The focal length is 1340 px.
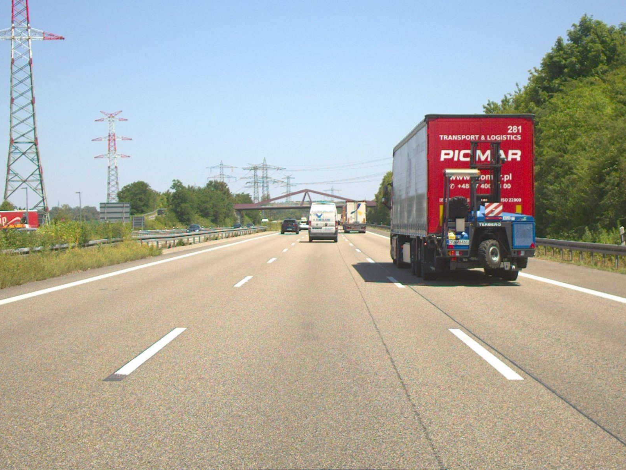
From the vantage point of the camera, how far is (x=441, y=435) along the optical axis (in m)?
9.48

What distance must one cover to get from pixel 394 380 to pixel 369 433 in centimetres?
323

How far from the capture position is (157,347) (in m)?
15.7

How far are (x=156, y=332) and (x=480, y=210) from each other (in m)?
13.9

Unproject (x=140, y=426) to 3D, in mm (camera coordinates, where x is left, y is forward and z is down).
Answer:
(1266, 9865, 1399)

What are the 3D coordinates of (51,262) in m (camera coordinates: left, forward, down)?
(6.55, 33.62, 0.69)

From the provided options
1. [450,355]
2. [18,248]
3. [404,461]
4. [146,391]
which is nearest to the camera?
[404,461]

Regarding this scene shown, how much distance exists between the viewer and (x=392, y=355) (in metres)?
15.0

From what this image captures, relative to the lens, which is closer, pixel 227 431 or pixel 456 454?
pixel 456 454

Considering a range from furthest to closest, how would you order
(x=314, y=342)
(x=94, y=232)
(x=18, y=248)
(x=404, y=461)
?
1. (x=94, y=232)
2. (x=18, y=248)
3. (x=314, y=342)
4. (x=404, y=461)

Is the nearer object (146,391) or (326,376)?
(146,391)

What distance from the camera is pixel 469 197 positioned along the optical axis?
30.8m

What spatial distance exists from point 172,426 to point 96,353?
545cm

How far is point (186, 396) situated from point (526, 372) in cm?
370

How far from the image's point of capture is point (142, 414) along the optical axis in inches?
410

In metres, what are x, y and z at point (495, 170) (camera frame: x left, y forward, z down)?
(-4.03, 29.55, -1.41)

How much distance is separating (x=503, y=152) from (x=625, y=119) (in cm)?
3913

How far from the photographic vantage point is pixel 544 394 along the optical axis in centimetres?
1167

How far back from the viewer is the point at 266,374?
526 inches

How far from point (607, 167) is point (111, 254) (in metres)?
25.1

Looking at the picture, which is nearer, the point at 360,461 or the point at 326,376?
the point at 360,461

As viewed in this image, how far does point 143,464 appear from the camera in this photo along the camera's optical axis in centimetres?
836

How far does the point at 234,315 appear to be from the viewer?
68.9 feet
